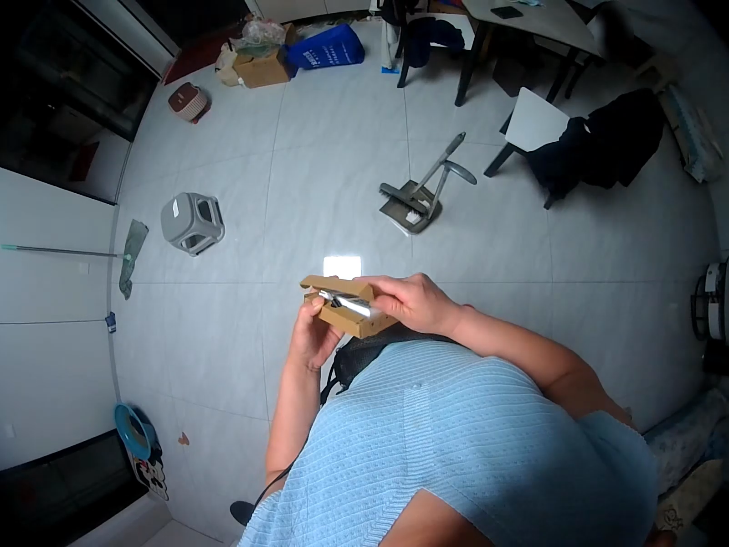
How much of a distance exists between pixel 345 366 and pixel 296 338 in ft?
0.430

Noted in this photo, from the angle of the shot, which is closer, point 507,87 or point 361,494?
point 361,494

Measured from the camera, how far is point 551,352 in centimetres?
30.7

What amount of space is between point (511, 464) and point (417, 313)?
0.212 m

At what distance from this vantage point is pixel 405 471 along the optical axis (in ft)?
0.645

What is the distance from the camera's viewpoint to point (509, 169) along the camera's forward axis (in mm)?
1385

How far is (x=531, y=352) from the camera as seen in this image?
312 millimetres

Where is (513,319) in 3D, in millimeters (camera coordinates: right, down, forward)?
(749, 225, 1252)

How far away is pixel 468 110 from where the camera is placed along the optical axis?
1.436m

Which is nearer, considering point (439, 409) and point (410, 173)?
point (439, 409)

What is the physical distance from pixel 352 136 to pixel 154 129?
1.780 meters

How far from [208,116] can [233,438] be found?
2.301 m

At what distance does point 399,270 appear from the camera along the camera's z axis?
4.645ft

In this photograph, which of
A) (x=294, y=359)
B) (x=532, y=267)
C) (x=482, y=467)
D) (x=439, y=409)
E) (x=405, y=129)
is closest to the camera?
(x=482, y=467)

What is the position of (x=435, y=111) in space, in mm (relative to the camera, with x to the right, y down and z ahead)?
(427, -997, 1464)

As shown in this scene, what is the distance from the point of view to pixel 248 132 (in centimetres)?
156.2

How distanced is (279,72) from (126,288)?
79.25 inches

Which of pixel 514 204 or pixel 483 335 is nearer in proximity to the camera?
pixel 483 335

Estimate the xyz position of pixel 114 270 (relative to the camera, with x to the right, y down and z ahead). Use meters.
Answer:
(-2.163, -0.053, 1.692)

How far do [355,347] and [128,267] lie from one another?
2.217 metres

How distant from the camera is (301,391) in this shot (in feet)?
1.258

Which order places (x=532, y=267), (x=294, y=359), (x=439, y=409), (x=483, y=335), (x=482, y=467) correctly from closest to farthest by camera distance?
1. (x=482, y=467)
2. (x=439, y=409)
3. (x=483, y=335)
4. (x=294, y=359)
5. (x=532, y=267)

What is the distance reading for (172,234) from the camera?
1310 millimetres
